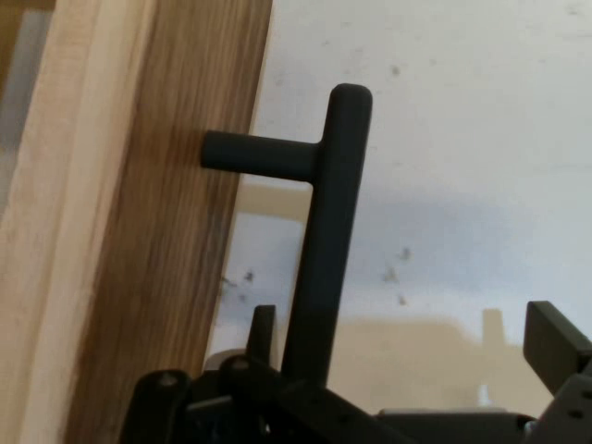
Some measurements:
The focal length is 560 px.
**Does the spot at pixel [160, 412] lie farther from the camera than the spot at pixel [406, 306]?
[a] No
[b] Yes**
a

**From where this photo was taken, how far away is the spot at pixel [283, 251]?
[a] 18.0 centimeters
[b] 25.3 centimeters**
b

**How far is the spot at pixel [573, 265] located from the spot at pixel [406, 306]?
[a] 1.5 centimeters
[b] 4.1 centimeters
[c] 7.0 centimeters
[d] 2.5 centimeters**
c

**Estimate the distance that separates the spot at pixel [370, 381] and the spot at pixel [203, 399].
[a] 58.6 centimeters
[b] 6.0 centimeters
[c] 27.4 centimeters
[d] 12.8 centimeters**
d

